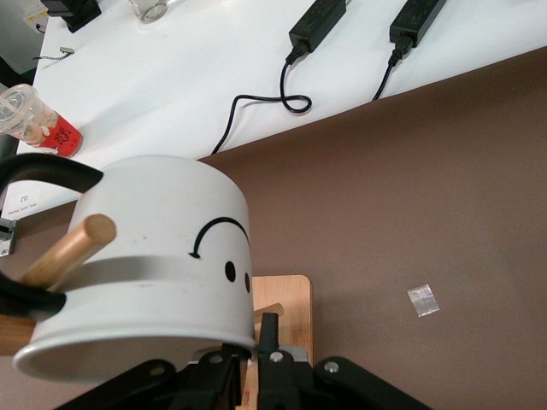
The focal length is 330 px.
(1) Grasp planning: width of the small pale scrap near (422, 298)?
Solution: Roughly 23 mm.
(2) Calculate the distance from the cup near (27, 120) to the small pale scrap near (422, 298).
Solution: Roughly 644 mm.
